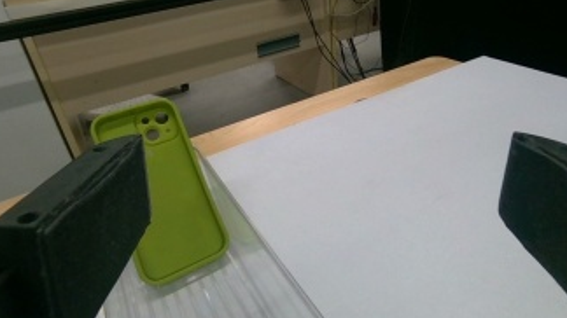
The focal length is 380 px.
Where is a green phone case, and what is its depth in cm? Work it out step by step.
Location: (182, 243)
Edge pixels: (133, 108), (188, 272)
Apparent span = sqrt((188 - 133)^2 + (272 - 108)^2) = 173 px
True span ≈ 15.2 cm
Depth = focal length * true span / apparent span = 380 * 15.2 / 173 = 33.4 cm
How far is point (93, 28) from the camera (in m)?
1.281
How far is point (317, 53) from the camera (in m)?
1.859
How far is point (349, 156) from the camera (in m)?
0.443
